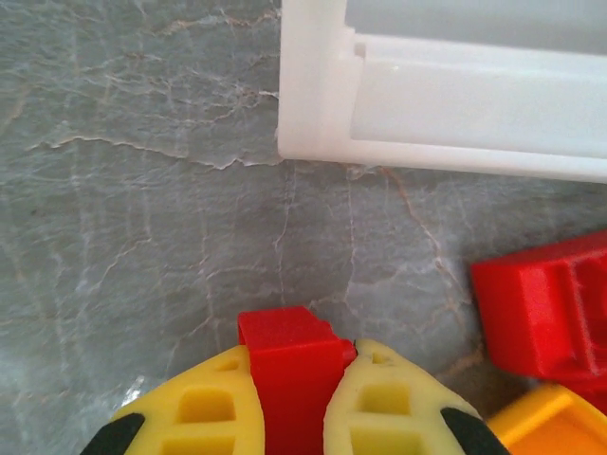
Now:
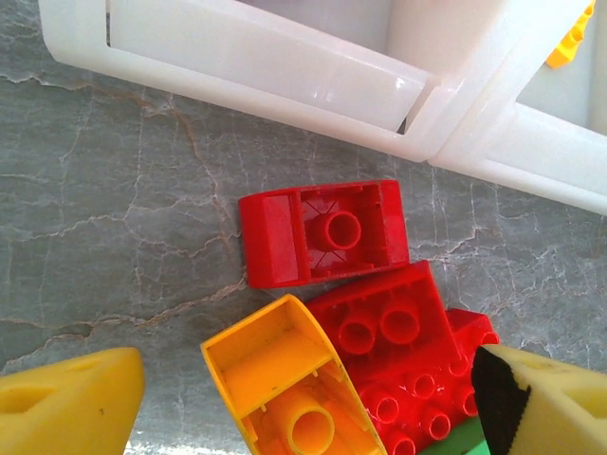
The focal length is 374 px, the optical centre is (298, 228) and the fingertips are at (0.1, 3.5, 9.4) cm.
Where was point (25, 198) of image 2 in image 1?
[248, 291]
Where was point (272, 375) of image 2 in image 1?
out of view
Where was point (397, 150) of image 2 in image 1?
out of view
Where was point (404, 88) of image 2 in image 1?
out of view
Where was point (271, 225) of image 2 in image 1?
[533, 304]
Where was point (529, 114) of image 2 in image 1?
out of view
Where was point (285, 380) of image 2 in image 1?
out of view
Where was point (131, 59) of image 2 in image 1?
[373, 147]
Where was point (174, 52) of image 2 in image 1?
[428, 131]
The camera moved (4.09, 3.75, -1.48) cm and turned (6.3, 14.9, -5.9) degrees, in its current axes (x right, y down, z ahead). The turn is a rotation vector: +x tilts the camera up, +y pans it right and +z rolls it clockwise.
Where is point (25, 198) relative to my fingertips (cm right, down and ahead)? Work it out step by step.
In image 1: (248, 291)
Lens distortion: small
Without the rotation = (248, 291) rotated by (-6.3, -14.9, 5.9) degrees = (131, 330)
Parallax in y = 330 - 198 = 132 px
Pixels from centre = 330 - 228 = 102 px
Depth = (focal length * move down - pixels from centre * move ahead) / parallax = (374 * 3.75 - 102 * (-1.48)) / 132 = (1402.5 - (-150.96)) / 132 = 1553.46 / 132 = 11.8 cm
Right of the camera ~ -8.8 cm
Down from the camera ~ -0.9 cm
Offset = (right, down, depth) - fingertips = (-8.8, -0.9, 11.8) - (0.1, 3.5, 9.4) = (-8.9, -4.4, 2.4) cm
Would closing now pinch that exact spot? no
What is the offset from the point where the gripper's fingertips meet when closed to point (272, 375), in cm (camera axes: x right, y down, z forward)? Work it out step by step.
In image 1: out of view, so can't triangulate
Estimated depth ~ 10.1 cm
Right of the camera = (x - centre x) * depth / focal length = (272 - 298) * 10.1 / 374 = -0.7 cm
Down from the camera = (y - centre y) * depth / focal length = (375 - 228) * 10.1 / 374 = 4.0 cm
Offset = (right, down, depth) - fingertips = (-0.7, 4.0, 10.1) - (0.1, 3.5, 9.4) = (-0.8, 0.5, 0.7) cm
Would closing now pinch that exact spot? yes
